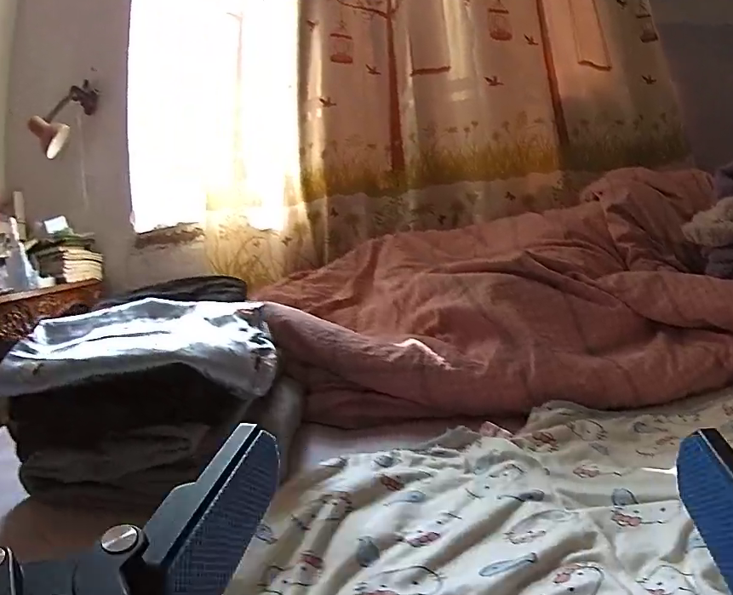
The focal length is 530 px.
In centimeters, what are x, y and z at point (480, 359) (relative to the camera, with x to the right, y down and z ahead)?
(12.8, 7.1, 57.8)

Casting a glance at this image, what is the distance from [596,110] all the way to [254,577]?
1.50 metres

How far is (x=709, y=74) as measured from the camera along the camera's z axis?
133.0 centimetres

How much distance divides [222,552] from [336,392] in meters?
0.56

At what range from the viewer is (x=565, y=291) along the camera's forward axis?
623 millimetres

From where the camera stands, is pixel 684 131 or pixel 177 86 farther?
pixel 177 86

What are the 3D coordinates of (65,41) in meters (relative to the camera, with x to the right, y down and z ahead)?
(-1.228, -0.952, 1.619)

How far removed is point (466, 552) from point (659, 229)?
78.1 centimetres

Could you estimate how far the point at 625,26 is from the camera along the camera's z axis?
1.32 m

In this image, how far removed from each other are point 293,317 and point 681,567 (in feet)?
1.84

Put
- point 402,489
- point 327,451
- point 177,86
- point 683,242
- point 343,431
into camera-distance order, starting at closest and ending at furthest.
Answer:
point 402,489, point 327,451, point 343,431, point 683,242, point 177,86

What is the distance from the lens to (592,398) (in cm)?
50.9

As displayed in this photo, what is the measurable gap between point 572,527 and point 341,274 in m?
0.99

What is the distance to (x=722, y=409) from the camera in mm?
431

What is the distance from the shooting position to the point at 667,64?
53.01 inches

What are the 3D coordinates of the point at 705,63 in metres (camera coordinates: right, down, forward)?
(1.078, -0.784, 1.327)

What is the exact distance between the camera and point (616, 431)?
443 millimetres

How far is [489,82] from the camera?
1.33 metres

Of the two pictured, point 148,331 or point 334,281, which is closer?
point 148,331

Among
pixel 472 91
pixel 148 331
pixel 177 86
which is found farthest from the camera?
pixel 177 86

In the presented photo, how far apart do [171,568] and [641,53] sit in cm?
172.7

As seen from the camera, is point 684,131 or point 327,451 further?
point 684,131

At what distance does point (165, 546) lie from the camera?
0.08 meters
